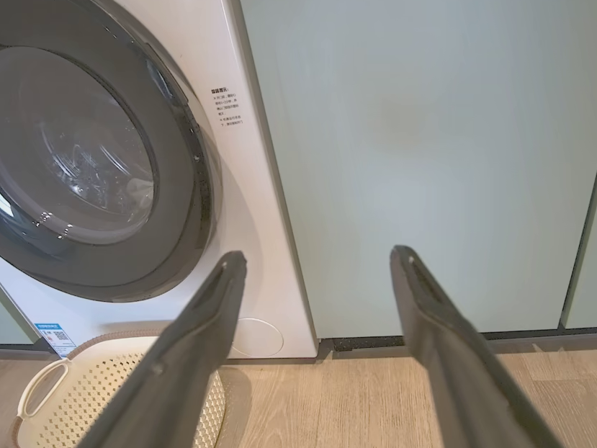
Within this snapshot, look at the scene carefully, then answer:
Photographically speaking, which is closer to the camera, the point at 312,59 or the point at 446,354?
the point at 446,354

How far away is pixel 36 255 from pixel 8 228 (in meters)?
0.060

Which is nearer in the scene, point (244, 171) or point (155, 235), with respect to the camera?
point (244, 171)

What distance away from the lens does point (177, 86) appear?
16.43 inches

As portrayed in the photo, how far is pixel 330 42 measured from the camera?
37.6cm

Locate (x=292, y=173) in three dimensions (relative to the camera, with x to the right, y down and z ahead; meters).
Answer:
(-0.009, -0.067, 0.469)

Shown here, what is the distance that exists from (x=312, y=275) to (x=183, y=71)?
33.6 centimetres

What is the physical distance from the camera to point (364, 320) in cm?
59.8

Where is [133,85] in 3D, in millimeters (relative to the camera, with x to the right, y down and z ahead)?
(-196, -165, 421)

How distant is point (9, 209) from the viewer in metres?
0.582

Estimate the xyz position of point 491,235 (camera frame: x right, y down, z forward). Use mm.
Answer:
(270, 16, 479)

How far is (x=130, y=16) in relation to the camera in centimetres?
39.7

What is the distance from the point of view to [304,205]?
0.492 metres

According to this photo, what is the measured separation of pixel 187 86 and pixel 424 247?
0.384 meters

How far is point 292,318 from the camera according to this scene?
619 mm

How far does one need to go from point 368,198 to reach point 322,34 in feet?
0.688

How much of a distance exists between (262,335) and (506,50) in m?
0.569

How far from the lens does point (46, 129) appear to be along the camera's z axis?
51.9 centimetres

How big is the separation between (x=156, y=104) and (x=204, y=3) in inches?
4.98

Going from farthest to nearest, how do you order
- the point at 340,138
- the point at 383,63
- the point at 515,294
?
1. the point at 515,294
2. the point at 340,138
3. the point at 383,63

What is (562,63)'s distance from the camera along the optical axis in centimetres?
35.5

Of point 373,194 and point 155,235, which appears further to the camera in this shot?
point 155,235

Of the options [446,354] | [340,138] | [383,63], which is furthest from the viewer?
[340,138]
